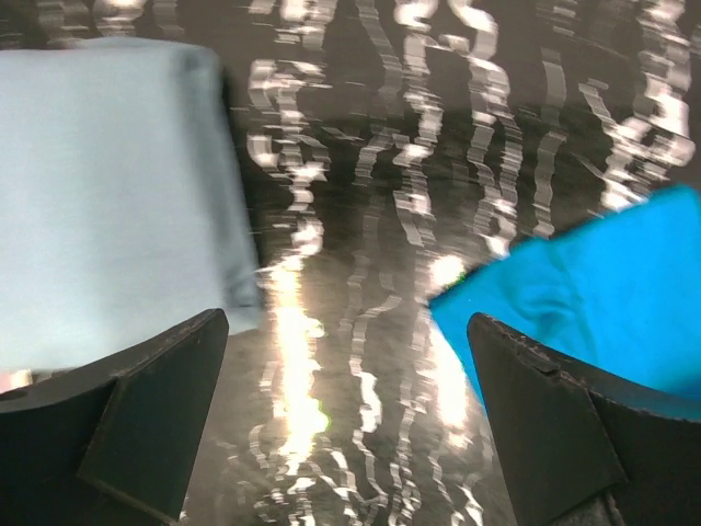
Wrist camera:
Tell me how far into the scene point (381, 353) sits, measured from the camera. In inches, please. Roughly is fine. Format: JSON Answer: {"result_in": 14}
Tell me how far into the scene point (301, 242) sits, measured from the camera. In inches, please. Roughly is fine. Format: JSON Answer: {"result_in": 13}
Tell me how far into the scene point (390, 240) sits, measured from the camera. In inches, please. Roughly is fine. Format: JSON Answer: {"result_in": 13}
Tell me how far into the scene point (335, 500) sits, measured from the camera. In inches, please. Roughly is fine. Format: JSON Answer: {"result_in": 15}
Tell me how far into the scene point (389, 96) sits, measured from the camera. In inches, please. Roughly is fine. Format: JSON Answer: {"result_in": 13}
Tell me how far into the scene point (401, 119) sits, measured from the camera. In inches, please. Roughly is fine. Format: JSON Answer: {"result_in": 13}
